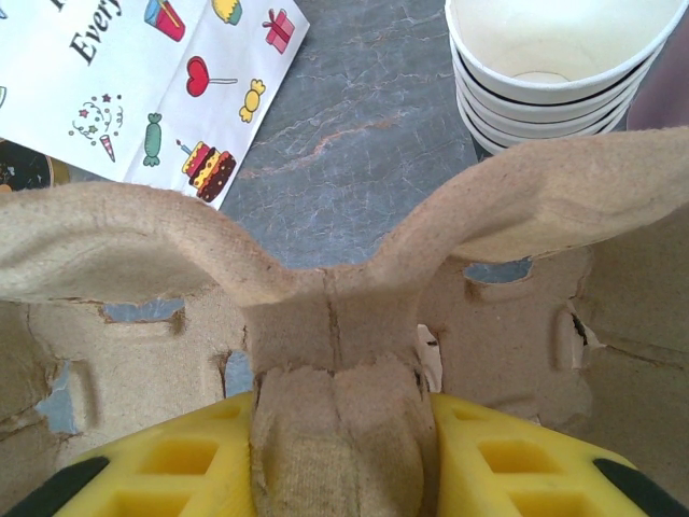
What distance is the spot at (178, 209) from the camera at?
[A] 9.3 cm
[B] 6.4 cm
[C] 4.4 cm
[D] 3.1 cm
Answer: [B] 6.4 cm
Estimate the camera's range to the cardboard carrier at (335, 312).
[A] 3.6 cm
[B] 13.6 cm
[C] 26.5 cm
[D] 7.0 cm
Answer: [D] 7.0 cm
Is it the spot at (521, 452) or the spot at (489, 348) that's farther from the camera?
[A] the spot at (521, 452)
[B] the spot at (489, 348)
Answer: [B] the spot at (489, 348)
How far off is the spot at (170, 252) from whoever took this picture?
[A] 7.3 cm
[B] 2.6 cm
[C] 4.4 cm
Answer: [A] 7.3 cm
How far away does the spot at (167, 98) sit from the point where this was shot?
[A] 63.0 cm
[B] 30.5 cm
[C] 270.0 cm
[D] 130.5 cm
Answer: [B] 30.5 cm
